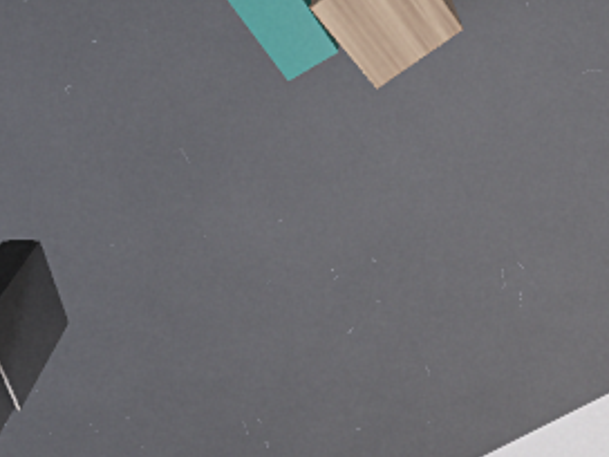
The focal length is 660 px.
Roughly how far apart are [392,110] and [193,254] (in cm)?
14.1

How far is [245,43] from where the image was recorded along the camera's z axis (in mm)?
305

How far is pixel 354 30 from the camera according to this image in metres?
0.25

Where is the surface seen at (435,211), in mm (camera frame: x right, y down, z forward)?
(71, -9, 355)

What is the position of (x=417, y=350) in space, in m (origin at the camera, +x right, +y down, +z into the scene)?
(0.072, 0.077, 0.420)

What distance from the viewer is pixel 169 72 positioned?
317 millimetres

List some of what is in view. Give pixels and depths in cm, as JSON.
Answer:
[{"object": "block", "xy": [386, 3], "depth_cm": 24.5}]

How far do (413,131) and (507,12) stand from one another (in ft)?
0.24

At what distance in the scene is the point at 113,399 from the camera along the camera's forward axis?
0.46m

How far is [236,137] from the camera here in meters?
0.34

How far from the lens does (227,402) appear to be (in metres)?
0.46

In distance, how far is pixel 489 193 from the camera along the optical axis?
0.34m

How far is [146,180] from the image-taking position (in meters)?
0.35

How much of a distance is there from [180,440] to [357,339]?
15.3cm
